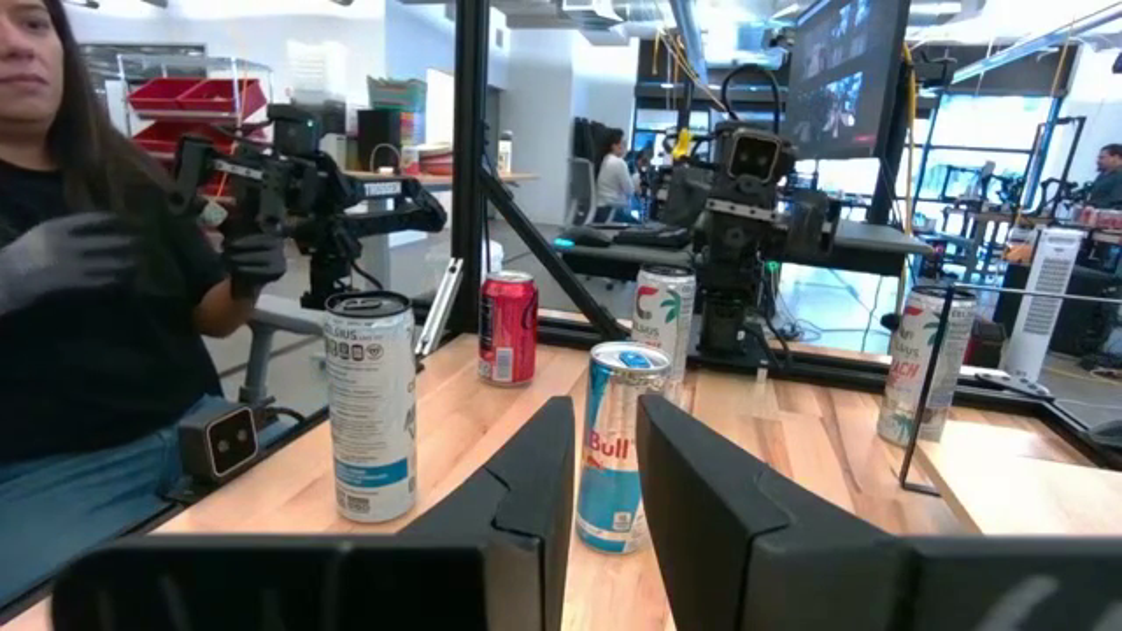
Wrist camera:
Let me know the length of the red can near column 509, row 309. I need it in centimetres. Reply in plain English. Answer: Along its longest axis, the red can near column 509, row 309 measures 12.3 centimetres.
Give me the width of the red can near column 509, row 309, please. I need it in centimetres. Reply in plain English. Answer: The red can near column 509, row 309 is roughly 6.1 centimetres across.
